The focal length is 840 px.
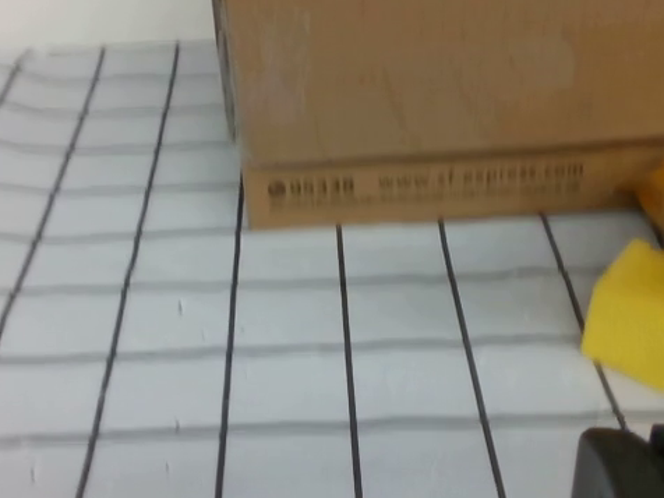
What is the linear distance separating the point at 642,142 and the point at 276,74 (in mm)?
172

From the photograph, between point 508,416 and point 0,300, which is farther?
point 0,300

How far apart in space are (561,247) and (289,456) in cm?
17.3

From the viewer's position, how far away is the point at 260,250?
0.41 m

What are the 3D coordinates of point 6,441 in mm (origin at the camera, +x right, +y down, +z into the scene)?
(-124, 74, 318)

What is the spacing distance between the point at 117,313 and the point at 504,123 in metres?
0.19

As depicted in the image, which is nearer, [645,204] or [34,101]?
[645,204]

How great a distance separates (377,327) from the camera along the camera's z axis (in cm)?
36.2

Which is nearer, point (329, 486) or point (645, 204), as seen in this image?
point (329, 486)

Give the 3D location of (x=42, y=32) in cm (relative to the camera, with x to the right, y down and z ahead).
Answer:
(-19.7, -14.7, 57.6)

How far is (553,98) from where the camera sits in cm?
37.4

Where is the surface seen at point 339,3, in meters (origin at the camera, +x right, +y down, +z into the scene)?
(0.003, -0.097, 0.337)

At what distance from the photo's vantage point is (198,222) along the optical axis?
16.68 inches

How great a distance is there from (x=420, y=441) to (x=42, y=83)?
0.36m

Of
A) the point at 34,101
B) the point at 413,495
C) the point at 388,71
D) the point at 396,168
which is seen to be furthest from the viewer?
the point at 34,101

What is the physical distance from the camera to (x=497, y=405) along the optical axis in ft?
1.07

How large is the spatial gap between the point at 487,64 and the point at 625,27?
0.06 metres

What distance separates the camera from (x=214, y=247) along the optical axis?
40.8 cm

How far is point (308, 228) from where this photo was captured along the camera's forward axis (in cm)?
41.5

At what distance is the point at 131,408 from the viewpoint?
329 millimetres

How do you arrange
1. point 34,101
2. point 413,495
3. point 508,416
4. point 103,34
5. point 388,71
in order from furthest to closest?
point 103,34
point 34,101
point 388,71
point 508,416
point 413,495

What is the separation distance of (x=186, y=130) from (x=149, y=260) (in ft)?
0.39

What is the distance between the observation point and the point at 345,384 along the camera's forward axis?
337mm
